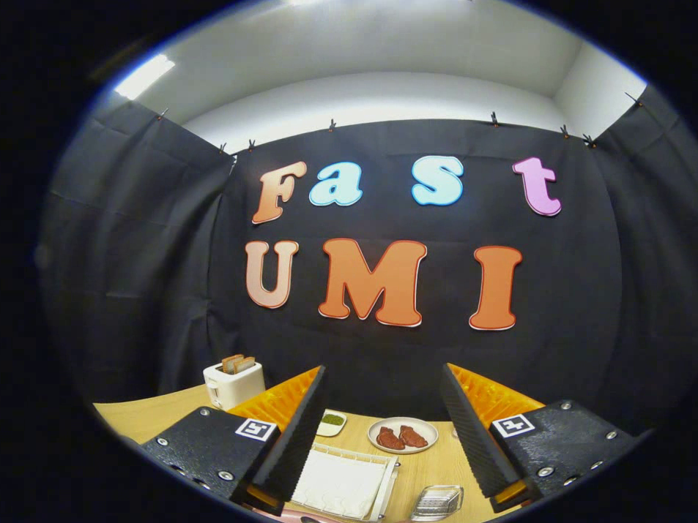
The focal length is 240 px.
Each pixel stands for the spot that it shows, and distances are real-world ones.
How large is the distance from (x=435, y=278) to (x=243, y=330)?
81.0cm

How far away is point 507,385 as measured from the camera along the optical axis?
53.3cm

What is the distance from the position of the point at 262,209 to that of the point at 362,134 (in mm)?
576

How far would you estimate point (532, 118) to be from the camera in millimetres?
742

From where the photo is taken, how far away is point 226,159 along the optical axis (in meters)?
1.15

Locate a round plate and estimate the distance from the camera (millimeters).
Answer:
(402,434), 470 millimeters

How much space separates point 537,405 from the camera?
6.1cm

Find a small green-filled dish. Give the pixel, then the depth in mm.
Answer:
(332, 421), 552 mm

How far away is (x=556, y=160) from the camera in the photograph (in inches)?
23.55

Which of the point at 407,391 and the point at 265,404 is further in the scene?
the point at 407,391

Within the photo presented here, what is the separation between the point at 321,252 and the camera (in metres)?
0.85

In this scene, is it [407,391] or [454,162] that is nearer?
[407,391]

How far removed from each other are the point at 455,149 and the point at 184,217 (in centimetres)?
123.4

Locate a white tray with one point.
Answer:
(340, 484)

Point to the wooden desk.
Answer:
(149, 415)

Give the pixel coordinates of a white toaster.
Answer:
(234,382)

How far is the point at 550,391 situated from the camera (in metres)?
0.46

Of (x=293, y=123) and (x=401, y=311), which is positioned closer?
(x=401, y=311)

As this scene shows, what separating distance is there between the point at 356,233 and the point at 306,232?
0.20 meters

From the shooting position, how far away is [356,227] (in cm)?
82.0

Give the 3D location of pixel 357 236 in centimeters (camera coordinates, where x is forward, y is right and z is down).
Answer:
(81.0, 2.8, -9.7)

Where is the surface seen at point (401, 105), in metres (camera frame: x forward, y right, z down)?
(0.982, 0.231, -0.945)
